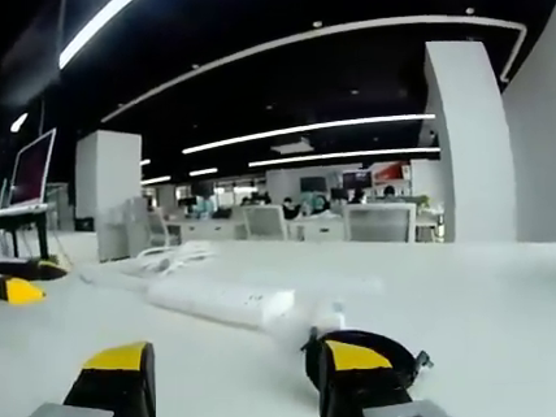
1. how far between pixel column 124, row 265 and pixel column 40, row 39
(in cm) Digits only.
79.6
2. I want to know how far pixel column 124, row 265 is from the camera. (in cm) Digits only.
65.1
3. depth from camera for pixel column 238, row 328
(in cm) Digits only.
30.9
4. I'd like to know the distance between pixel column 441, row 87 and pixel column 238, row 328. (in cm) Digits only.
292.0
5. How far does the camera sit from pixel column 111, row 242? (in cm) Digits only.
385.4
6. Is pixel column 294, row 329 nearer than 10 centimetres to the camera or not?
no
